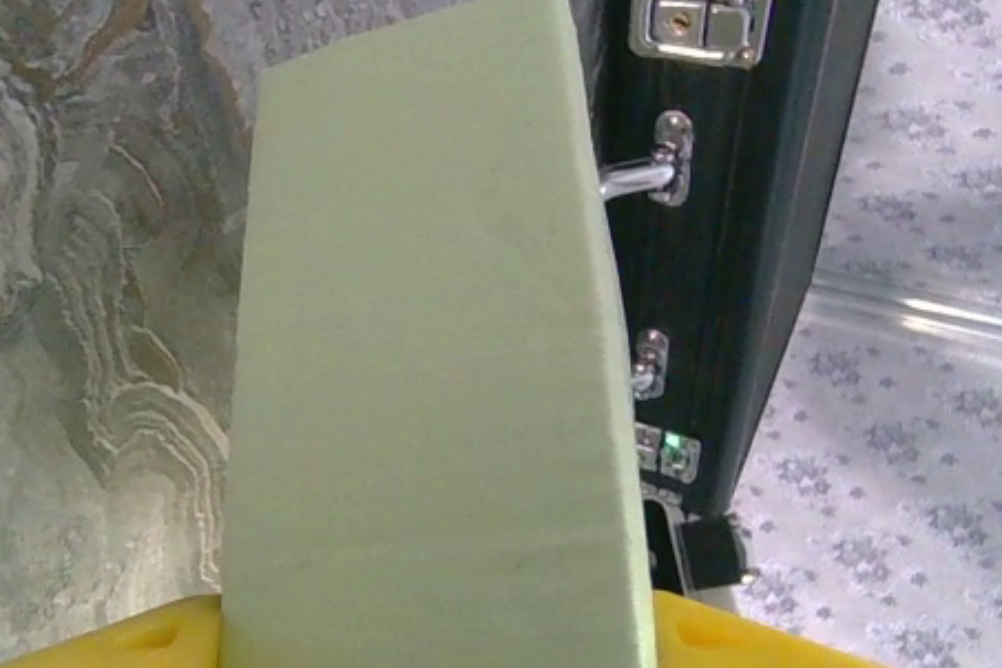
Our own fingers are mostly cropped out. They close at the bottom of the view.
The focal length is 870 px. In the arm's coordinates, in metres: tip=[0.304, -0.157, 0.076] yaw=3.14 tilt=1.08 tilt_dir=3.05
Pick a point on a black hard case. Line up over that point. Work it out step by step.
Black hard case: pixel (715, 266)
Where the gripper would land: (17, 464)
Gap right in the image: about 0.240 m
Gap up in the image: about -0.065 m, after correcting for the viewing angle (in raw pixels, the point is above the landing spot)
Image right, in the arm's axes = (cos(yaw), sin(yaw)) = (cos(3.14), sin(3.14)) = (-1.000, 0.002)
Image up, in the arm's axes = (-sin(yaw), cos(yaw)) = (-0.002, -1.000)
Move = gap right * image right + gap up * image up = 0.240 * (-1.000, 0.002) + (-0.065) * (-0.002, -1.000) = (-0.240, 0.065) m
Goal = tip + move = (0.304, -0.157) + (-0.240, 0.065) = (0.064, -0.092) m
Distance to move = sqrt((-0.240)^2 + 0.065^2) = 0.249 m
Lined up already (within 0.02 m)? 0.249 >= 0.02, so no
